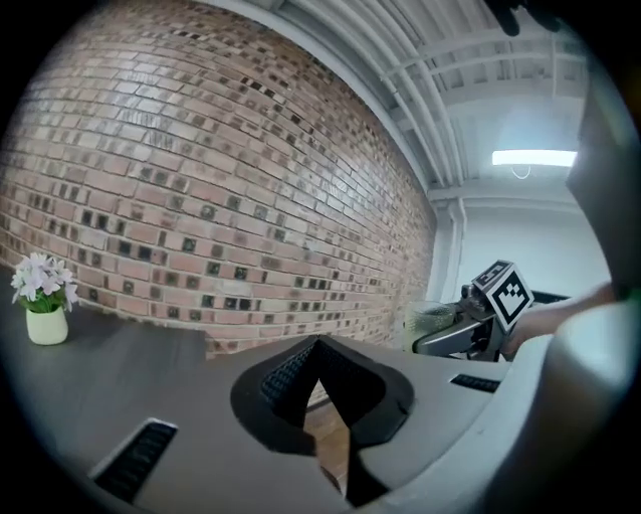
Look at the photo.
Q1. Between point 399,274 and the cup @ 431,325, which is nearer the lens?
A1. cup @ 431,325

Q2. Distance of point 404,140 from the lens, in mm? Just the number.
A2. 1317

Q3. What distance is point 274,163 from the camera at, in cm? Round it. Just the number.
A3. 55

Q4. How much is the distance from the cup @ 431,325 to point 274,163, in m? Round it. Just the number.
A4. 0.70

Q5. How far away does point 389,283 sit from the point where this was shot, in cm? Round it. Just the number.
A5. 128

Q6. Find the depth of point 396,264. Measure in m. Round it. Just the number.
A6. 1.33

